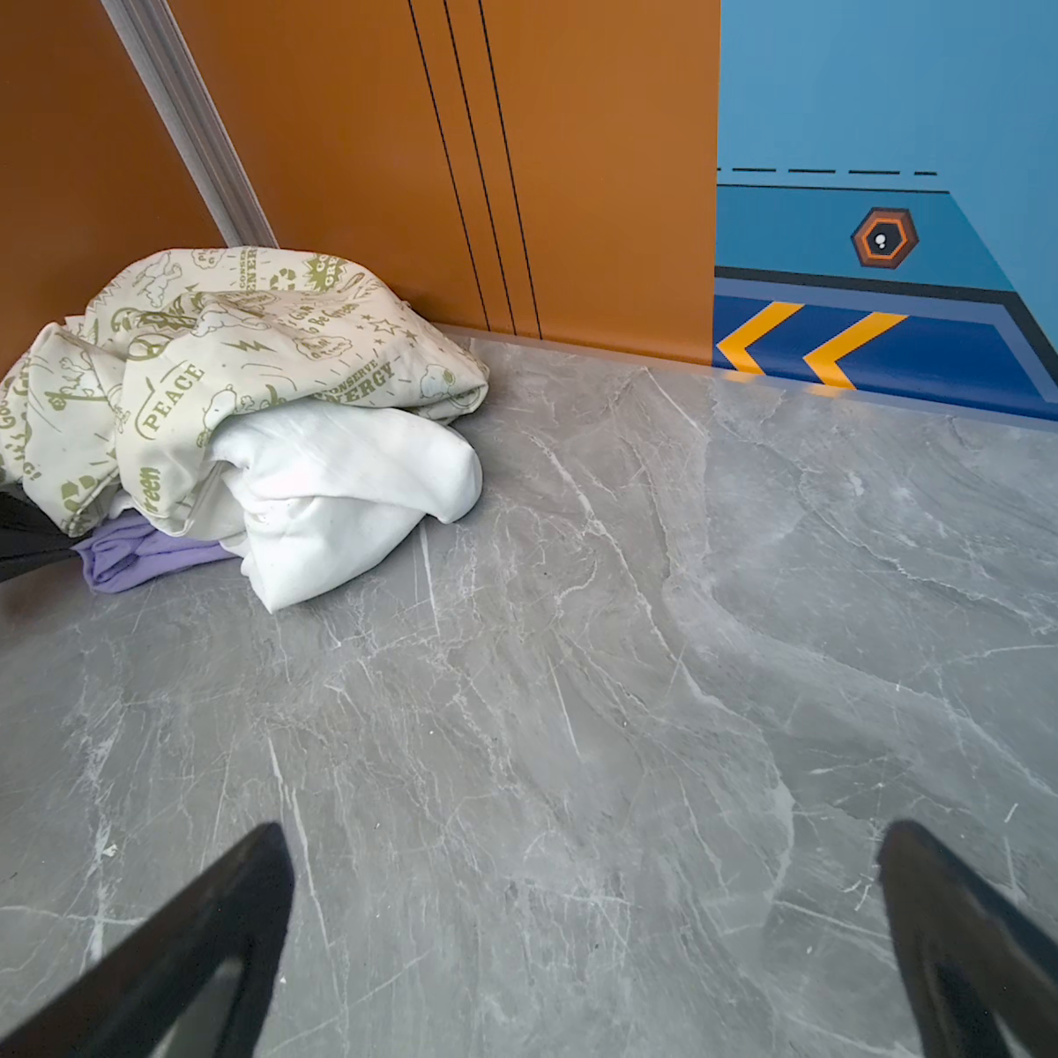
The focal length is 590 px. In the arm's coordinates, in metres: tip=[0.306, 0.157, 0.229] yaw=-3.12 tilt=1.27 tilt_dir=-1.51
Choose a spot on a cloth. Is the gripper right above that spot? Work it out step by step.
Cloth: pixel (213, 336)
Where the gripper would land: (650, 1045)
Error right in the picture ≈ -0.264 m
Error up in the picture ≈ 0.347 m
Picture right, in the arm's axes = (cos(yaw), sin(yaw)) = (cos(-3.12), sin(-3.12)) = (-1.000, -0.022)
Picture up, in the arm's axes = (-sin(yaw), cos(yaw)) = (0.022, -1.000)
Move = error right · picture right + error up · picture up = -0.264 · (-1.000, -0.022) + 0.347 · (0.022, -1.000) = (0.272, -0.341) m
Target = tip + move = (0.306, 0.157) + (0.272, -0.341) = (0.578, -0.184) m
Distance to move = √(0.272² + (-0.341)²) = 0.436 m
Lined up (within 0.02 m)? 0.436 ≥ 0.02, so no
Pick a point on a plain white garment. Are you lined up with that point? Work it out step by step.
Plain white garment: pixel (331, 479)
Where the gripper would land: (650, 1045)
Error right in the picture ≈ -0.189 m
Error up in the picture ≈ 0.277 m
Picture right, in the arm's axes = (cos(yaw), sin(yaw)) = (cos(-3.12), sin(-3.12)) = (-1.000, -0.022)
Picture up, in the arm's axes = (-sin(yaw), cos(yaw)) = (0.022, -1.000)
Move = error right · picture right + error up · picture up = -0.189 · (-1.000, -0.022) + 0.277 · (0.022, -1.000) = (0.195, -0.273) m
Target = tip + move = (0.306, 0.157) + (0.195, -0.273) = (0.501, -0.116) m
Distance to move = √(0.195² + (-0.273)²) = 0.335 m
Lined up (within 0.02 m)? 0.335 ≥ 0.02, so no
